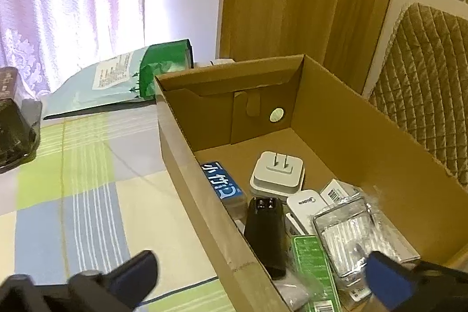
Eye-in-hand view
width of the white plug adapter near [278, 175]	2.4in
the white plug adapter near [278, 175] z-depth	15.9in
